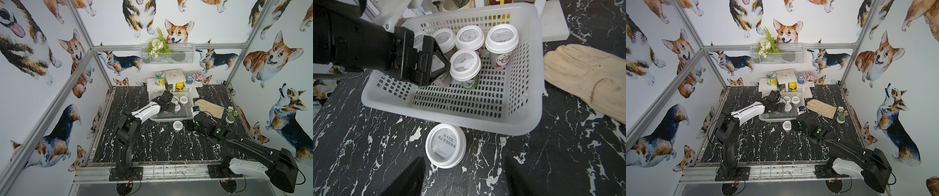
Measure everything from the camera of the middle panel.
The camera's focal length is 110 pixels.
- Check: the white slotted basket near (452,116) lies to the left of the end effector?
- Yes
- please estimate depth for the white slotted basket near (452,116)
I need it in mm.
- The white slotted basket near (452,116) sits about 169 mm away.
